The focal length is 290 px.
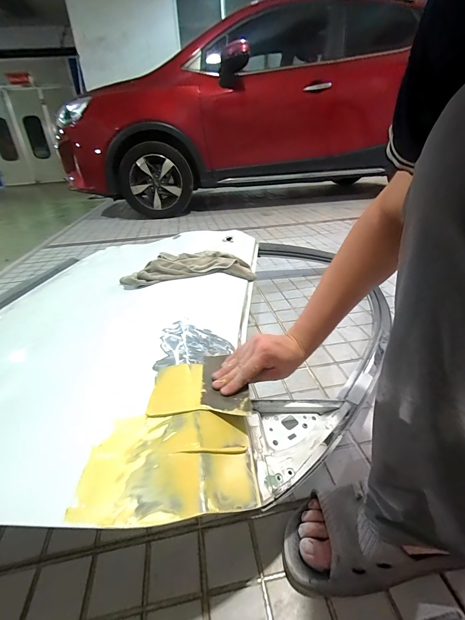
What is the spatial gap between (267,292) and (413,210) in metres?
0.918

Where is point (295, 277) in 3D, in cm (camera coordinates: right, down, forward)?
(27.0, -13.9, 123.6)

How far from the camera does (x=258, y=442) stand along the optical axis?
0.418 m

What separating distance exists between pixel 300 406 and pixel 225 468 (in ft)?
0.622

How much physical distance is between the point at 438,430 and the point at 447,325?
0.350ft

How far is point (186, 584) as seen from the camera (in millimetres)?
376

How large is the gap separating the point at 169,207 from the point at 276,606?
2.837 m

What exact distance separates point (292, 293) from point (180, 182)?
81.75 inches

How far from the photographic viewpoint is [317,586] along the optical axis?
1.147ft

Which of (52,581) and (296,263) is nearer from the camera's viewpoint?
(52,581)

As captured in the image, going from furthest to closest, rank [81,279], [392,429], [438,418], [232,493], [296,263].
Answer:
[296,263]
[81,279]
[232,493]
[392,429]
[438,418]

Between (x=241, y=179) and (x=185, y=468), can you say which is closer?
(x=185, y=468)

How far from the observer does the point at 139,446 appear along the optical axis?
35.6 cm

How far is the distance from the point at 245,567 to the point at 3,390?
69.4cm

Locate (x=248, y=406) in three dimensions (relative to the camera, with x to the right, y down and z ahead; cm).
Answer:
(2.3, 13.9, 41.4)

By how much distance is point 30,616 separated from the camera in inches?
14.16

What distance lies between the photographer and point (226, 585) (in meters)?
0.372

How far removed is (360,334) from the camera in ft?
2.888

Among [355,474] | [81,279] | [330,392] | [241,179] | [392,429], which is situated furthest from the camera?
[241,179]

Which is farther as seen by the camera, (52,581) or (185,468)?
(52,581)

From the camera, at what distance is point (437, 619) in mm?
334

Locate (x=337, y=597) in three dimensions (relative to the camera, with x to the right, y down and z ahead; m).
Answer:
(0.130, 0.355, 0.354)

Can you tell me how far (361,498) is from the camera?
0.397 m
